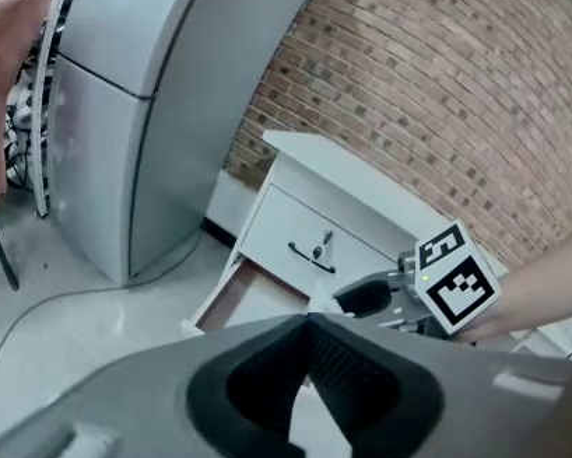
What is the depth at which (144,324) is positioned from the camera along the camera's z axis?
68.6cm

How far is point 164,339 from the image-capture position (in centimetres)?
68.7

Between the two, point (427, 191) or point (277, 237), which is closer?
point (277, 237)

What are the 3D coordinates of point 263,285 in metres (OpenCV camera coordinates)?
(-0.072, 0.178, 0.663)

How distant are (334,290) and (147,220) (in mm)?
646

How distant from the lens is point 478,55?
49.9 centimetres

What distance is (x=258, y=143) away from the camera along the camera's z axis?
962 millimetres

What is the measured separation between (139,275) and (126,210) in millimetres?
386

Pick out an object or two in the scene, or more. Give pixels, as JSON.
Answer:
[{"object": "brick wall", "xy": [490, 69]}]

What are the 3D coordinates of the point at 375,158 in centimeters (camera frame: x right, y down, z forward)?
(38.5, -30.3, 83.0)

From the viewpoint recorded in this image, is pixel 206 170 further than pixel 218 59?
Yes

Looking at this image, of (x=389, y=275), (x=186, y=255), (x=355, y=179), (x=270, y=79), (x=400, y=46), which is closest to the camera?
(x=389, y=275)

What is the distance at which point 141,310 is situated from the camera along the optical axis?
0.714 m

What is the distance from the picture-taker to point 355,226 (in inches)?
15.52

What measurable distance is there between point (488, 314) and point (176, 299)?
3.175 ft

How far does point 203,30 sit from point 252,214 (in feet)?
1.535

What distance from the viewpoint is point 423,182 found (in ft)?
2.637

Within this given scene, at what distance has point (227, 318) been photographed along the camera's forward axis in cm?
55.1
